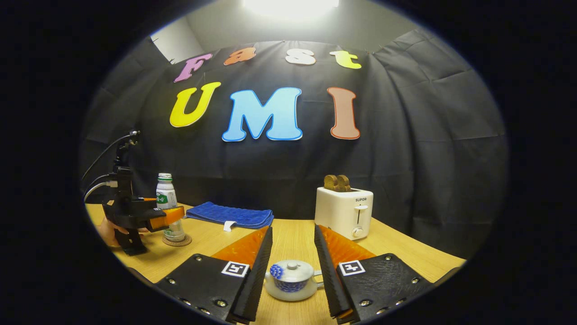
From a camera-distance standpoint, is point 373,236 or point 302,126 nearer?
point 373,236

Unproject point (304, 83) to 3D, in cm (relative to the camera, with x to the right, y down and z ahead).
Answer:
(8.1, -48.5, 61.7)

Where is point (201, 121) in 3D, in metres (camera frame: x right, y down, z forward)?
(-0.437, -0.252, 0.580)

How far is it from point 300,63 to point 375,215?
1.023 meters

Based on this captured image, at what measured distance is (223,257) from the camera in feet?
0.250

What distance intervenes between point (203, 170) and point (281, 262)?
587 mm

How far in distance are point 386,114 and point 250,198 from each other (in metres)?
0.809

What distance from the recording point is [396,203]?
489mm

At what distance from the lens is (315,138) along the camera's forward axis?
0.588 m

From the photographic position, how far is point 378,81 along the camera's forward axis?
584 millimetres

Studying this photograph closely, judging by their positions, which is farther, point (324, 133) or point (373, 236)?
point (324, 133)

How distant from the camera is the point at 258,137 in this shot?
1.918 ft

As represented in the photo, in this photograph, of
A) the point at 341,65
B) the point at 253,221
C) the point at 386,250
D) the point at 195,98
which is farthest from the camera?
the point at 341,65

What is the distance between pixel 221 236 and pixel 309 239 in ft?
0.902

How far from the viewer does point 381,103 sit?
0.577 metres

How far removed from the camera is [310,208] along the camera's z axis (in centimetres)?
59.4

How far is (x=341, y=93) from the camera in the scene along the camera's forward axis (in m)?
0.609
